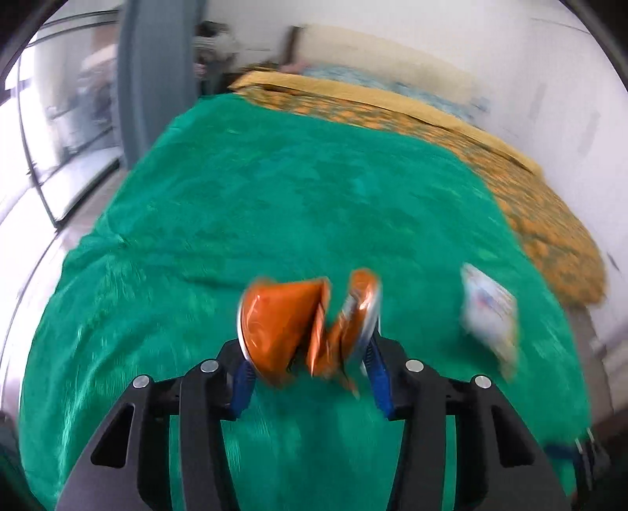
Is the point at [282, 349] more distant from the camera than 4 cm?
yes

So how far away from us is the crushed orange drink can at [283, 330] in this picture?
9.2 cm

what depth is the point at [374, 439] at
12.0 cm

